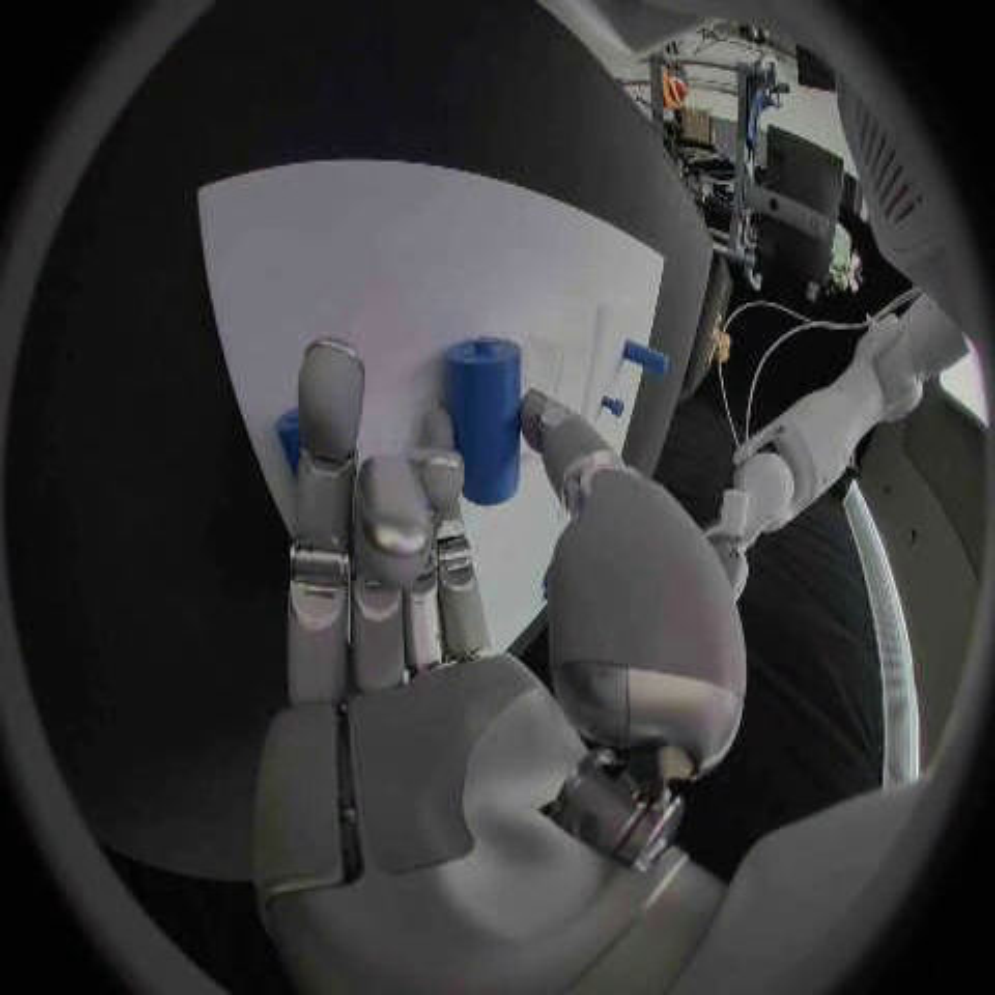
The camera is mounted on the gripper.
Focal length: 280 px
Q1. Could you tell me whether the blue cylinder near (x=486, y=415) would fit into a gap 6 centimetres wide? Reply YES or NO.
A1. YES

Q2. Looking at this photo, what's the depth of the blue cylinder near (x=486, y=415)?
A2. about 11 centimetres

